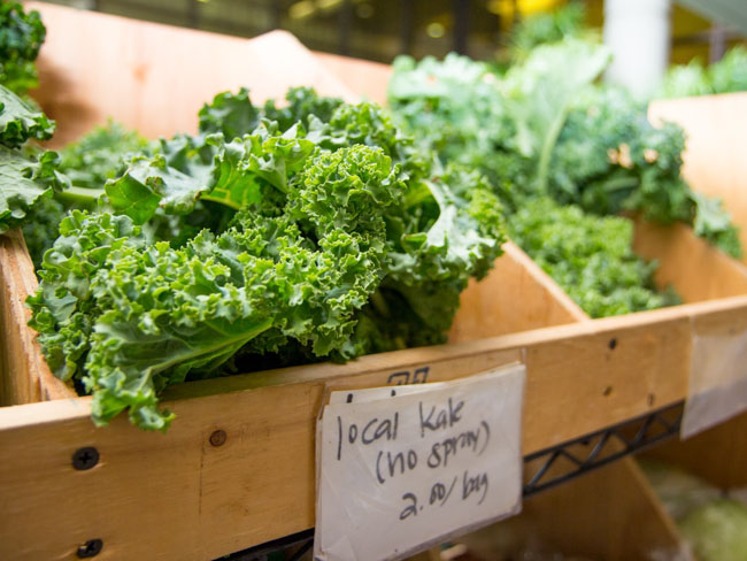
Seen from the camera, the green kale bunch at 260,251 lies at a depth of 0.62 m.
